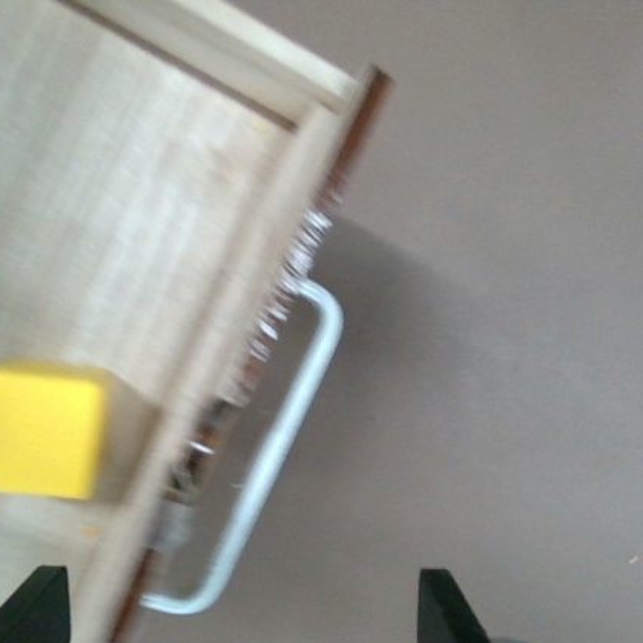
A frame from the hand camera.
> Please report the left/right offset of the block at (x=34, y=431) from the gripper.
It comes to 8.8 centimetres to the left.
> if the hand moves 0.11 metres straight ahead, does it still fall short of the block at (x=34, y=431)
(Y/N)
N
